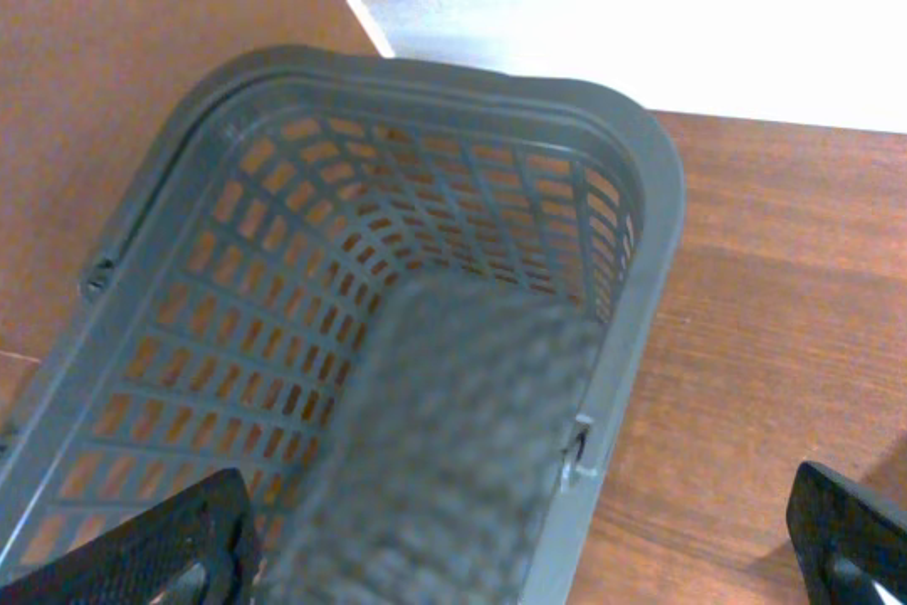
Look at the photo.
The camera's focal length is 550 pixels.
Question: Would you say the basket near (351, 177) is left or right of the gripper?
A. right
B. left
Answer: B

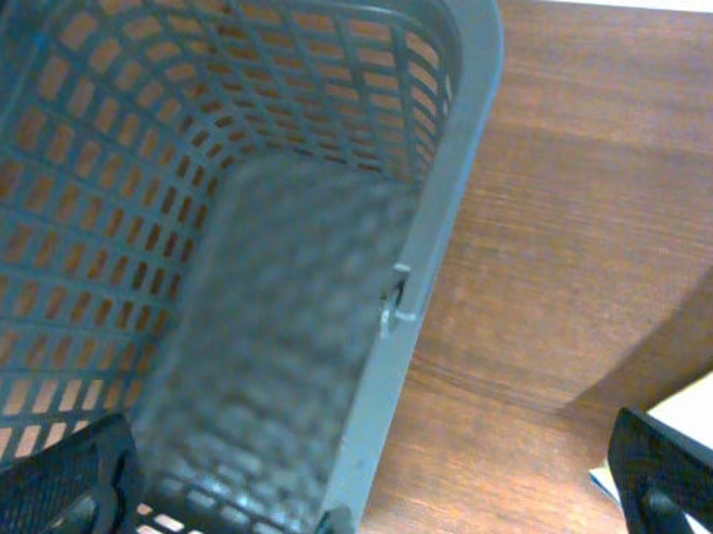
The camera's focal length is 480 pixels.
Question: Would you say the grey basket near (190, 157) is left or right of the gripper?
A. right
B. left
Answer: B

